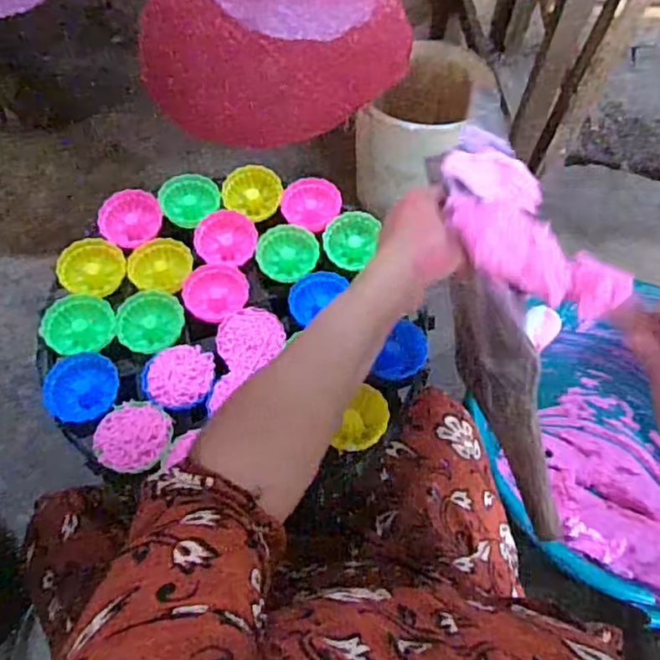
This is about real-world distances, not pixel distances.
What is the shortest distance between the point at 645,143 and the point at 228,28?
983 mm

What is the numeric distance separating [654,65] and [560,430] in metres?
1.022

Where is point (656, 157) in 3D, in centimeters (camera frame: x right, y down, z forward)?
(70.8, -37.3, 129.6)

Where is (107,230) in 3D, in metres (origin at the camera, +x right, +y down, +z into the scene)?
(-0.224, -0.100, 0.602)

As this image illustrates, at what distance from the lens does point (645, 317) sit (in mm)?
344

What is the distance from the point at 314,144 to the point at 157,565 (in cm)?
107.7

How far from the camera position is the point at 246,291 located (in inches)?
22.98

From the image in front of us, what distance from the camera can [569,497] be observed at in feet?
2.741

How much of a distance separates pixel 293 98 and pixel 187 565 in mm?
730

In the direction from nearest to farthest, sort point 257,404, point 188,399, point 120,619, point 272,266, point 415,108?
point 120,619 → point 257,404 → point 188,399 → point 272,266 → point 415,108

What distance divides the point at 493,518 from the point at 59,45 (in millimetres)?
1205

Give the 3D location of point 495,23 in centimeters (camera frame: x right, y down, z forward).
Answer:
(37.4, -69.2, 135.0)

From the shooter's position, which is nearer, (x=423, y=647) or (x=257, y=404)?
(x=423, y=647)

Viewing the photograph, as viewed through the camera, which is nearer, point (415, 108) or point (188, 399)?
point (188, 399)

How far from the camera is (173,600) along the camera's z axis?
10.85 inches

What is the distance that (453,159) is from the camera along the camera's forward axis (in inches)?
15.23

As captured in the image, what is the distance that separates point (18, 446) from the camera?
91.7 centimetres

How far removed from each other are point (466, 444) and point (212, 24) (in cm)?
62.6

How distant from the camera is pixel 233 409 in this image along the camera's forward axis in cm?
38.0

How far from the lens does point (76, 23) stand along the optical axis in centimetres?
120.0

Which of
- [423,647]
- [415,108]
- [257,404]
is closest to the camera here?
[423,647]

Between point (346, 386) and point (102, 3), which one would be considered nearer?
point (346, 386)

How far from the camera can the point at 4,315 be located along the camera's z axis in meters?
1.024
